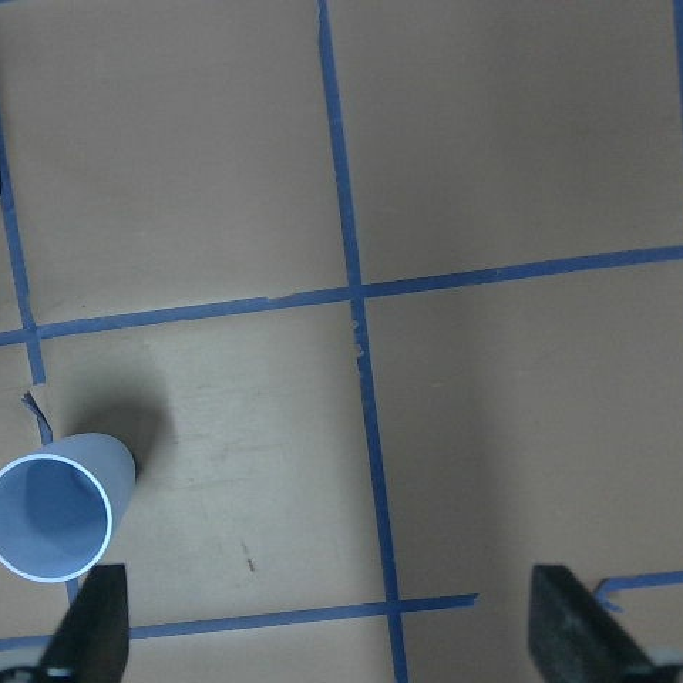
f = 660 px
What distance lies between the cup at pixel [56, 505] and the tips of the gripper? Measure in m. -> 0.355 meters.
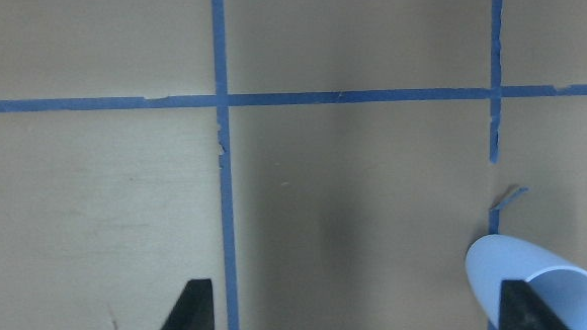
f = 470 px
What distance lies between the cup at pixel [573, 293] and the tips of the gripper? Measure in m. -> 0.287 meters.
